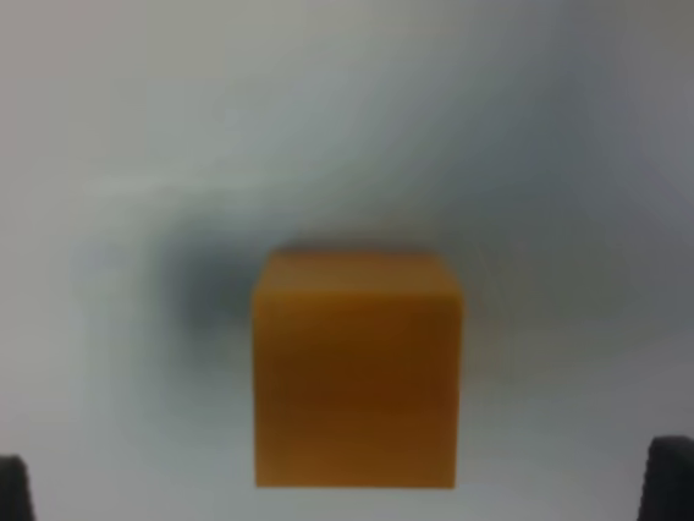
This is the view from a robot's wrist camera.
[request] width check, the cube @ (356, 366) vs 20 mm: is it wider
Return a boolean.
[reply] true
